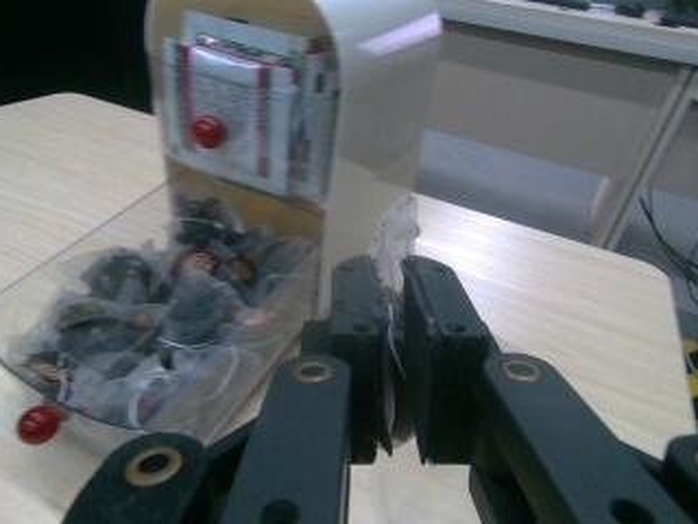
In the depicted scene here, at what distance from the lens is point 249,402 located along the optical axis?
0.28 m

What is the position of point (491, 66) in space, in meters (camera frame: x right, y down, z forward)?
(0.429, -0.587, 1.424)

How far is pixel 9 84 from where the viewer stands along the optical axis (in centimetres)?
99.0

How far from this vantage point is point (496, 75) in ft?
4.69

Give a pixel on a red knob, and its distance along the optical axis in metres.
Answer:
(40, 424), 0.213 metres

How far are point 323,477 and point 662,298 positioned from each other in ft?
1.49

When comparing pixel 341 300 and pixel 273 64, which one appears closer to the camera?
pixel 341 300

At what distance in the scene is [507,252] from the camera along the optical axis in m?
0.44

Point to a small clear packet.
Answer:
[398, 232]

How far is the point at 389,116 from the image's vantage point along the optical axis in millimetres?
291

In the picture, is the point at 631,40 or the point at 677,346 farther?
the point at 631,40

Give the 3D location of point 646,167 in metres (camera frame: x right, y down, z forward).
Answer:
(0.860, -0.274, 1.371)

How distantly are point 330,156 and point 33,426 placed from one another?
7.54 inches

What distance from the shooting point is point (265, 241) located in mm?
307

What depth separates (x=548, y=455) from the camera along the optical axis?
2.12 inches

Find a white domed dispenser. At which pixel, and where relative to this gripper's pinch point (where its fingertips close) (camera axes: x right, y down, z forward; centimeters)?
(363,66), offset (-0.1, -10.3, 12.2)

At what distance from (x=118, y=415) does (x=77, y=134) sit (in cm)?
47.2

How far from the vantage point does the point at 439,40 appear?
330 mm

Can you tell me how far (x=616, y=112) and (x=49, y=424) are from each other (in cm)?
153.0
